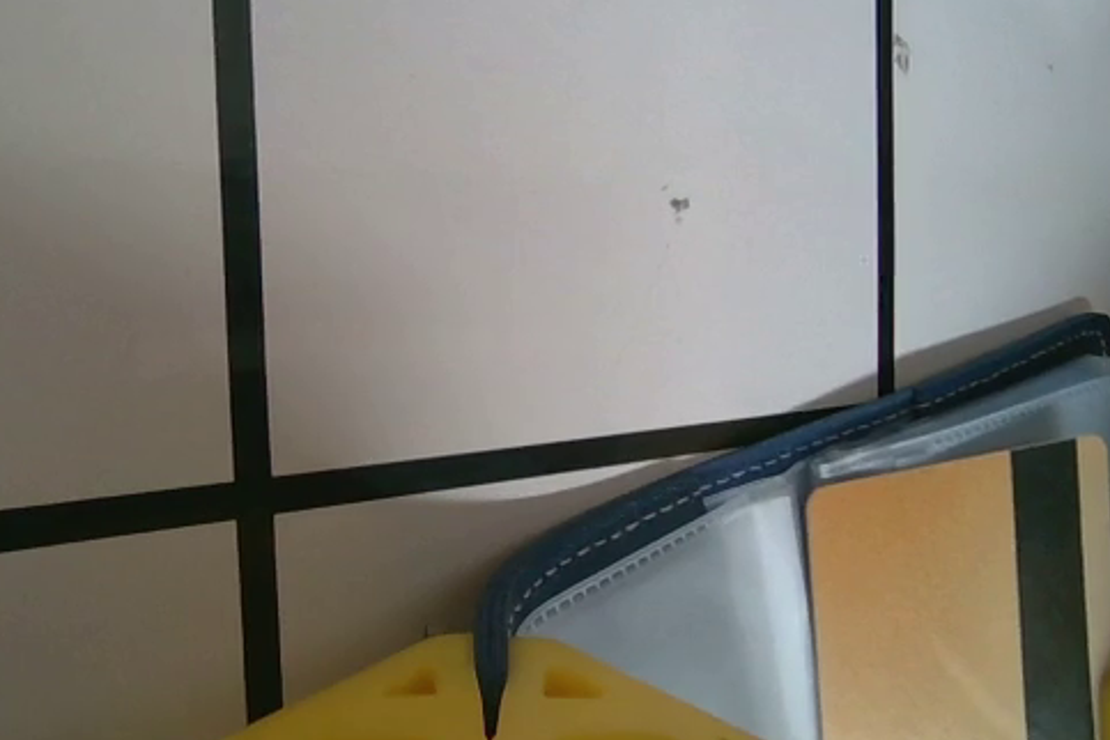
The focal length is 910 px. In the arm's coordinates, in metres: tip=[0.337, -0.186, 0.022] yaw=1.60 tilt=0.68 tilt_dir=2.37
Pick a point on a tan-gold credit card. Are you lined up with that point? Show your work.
Tan-gold credit card: at (943, 626)
Where the gripper would land if lowered vertically: (432, 648)
Gap right in the image ≈ 0.076 m
Gap up in the image ≈ -0.006 m (measured parallel to the ground, though from here the point appears above the landing spot)
Image right, in the arm's axes = (cos(yaw), sin(yaw)) = (cos(1.60), sin(1.60)) = (-0.029, 1.000)
Image up, in the arm's axes = (-sin(yaw), cos(yaw)) = (-1.000, -0.029)
Move = gap right · image right + gap up · image up = 0.076 · (-0.029, 1.000) + (-0.006) · (-1.000, -0.029) = (0.004, 0.076) m
New position = tip + move = (0.337, -0.186) + (0.004, 0.076) = (0.341, -0.110) m
Distance to move = √(0.004² + 0.076²) = 0.076 m
Lined up (within 0.02 m)? 0.076 ≥ 0.02, so no
